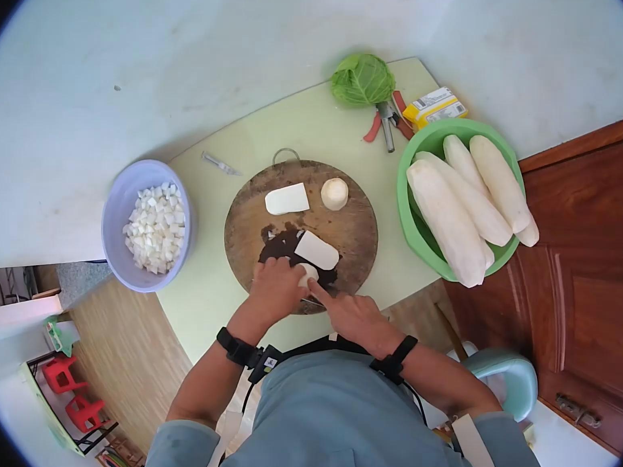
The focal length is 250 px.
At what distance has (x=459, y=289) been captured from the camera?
1042mm

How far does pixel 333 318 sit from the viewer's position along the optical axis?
0.425 metres

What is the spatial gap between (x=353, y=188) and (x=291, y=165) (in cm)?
14.3

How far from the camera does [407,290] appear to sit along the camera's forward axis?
54.9 cm

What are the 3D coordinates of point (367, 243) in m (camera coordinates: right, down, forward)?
(0.118, 0.022, 0.517)

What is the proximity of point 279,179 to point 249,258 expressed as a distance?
0.184 m

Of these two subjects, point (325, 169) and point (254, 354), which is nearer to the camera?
point (254, 354)

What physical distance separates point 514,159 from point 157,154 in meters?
0.857

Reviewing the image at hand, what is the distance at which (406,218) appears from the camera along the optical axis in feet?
1.426

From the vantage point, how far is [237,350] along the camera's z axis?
0.322m

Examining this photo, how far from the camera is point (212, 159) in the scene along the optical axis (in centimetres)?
57.1

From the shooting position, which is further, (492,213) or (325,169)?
(325,169)

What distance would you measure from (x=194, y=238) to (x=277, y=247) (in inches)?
8.79

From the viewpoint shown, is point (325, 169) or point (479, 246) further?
point (325, 169)

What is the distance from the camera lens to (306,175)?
1.715ft

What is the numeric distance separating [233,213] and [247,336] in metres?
0.294

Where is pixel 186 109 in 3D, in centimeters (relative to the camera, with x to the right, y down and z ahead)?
(-27.3, -26.4, 43.5)

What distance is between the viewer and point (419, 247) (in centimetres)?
42.8

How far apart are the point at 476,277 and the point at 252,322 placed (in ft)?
1.253

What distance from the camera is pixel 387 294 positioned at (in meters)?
0.534

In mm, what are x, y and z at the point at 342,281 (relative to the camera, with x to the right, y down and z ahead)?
(66, 103, 519)
